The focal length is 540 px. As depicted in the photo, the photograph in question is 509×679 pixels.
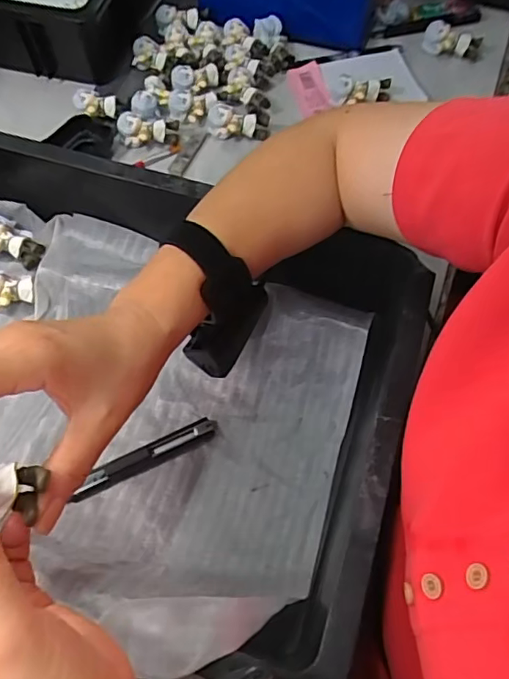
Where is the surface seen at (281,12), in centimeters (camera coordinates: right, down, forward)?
(2.9, -34.9, 57.7)

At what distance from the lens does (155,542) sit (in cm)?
38.2

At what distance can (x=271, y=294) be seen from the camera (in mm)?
435

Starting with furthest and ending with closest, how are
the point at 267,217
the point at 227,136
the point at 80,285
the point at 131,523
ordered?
the point at 227,136 → the point at 80,285 → the point at 131,523 → the point at 267,217

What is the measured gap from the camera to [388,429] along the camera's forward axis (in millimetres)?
334

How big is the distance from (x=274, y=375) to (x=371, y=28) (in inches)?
16.78

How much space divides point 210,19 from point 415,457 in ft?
1.789

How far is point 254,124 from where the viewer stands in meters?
0.558

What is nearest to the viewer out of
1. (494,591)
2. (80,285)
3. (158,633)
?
(494,591)

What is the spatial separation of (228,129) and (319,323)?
260 mm

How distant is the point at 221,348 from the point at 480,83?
45.2 cm

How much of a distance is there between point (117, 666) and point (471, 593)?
0.160m

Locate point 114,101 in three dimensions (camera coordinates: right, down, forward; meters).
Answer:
(-0.147, -0.250, 0.569)

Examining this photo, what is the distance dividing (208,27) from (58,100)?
18.4 centimetres

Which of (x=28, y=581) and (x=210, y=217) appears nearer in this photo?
(x=28, y=581)

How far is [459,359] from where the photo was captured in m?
0.274

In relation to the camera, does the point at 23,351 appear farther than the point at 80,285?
No

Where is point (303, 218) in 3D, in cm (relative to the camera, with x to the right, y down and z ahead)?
(3.2, -8.0, 35.5)

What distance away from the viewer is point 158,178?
17.43 inches

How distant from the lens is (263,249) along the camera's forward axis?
1.162 feet

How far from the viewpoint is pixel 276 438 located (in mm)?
422

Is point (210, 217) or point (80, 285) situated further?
point (80, 285)

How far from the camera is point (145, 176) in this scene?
0.443 m
